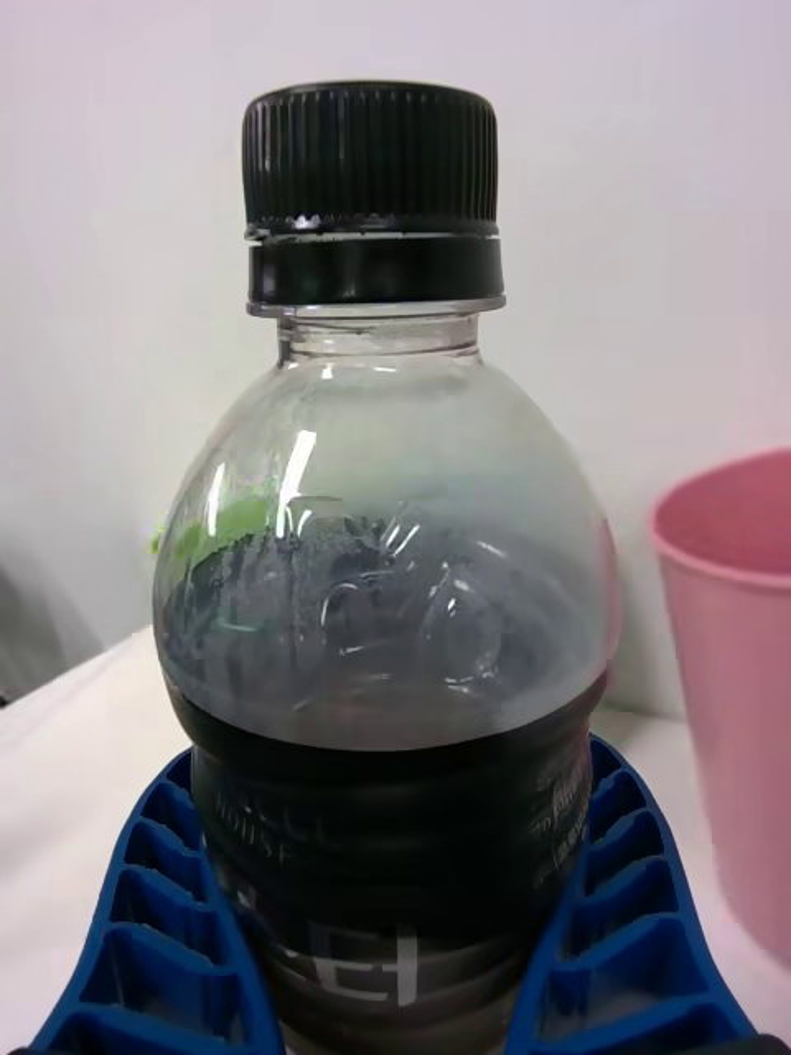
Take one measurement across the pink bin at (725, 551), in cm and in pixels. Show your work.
Actual size ≈ 21.8 cm
Edges: (720, 467), (720, 874)
Apparent size = 874 - 467 = 407 px
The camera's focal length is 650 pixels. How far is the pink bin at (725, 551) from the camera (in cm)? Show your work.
Depth = focal length × actual size / apparent size = 650 × 21.8 / 407 = 34.8 cm
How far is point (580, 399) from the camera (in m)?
0.442
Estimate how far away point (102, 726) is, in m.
0.771
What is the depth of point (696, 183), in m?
0.348
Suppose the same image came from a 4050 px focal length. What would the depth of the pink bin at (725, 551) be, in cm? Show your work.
Depth = focal length × actual size / apparent size = 4050 × 21.8 / 407 = 216.9 cm
